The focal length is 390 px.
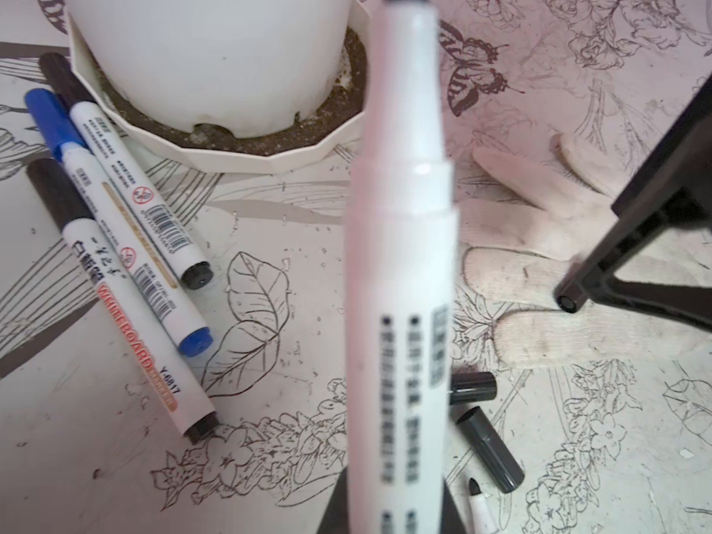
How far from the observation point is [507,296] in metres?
0.207

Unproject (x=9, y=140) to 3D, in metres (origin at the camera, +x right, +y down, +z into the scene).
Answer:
(-0.163, -0.056, 0.202)

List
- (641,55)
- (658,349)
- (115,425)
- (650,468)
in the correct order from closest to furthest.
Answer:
(115,425), (650,468), (658,349), (641,55)

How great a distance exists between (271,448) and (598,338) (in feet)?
0.580

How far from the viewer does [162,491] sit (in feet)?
0.516

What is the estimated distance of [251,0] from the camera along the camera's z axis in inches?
5.91

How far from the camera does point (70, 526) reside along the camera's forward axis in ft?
0.492

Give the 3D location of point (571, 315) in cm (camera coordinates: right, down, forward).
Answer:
(12.0, 2.5, 20.9)

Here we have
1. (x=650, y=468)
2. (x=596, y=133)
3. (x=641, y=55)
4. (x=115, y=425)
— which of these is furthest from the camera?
(x=641, y=55)

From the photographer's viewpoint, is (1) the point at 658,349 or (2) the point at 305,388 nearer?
(2) the point at 305,388

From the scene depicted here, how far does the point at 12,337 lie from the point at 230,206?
0.325 feet

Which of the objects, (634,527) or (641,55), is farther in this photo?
(641,55)

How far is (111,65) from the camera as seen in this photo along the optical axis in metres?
0.191

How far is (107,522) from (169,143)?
147 millimetres

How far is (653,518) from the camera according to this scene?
180mm

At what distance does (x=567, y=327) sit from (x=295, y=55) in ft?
0.622

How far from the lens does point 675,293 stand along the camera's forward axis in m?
0.120

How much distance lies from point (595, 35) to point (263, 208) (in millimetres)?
323

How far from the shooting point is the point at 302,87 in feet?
0.671

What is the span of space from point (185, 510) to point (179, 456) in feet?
0.060

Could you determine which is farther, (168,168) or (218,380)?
(168,168)

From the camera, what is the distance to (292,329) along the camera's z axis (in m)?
0.188

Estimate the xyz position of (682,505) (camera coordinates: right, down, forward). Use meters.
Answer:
(0.165, 0.112, 0.184)
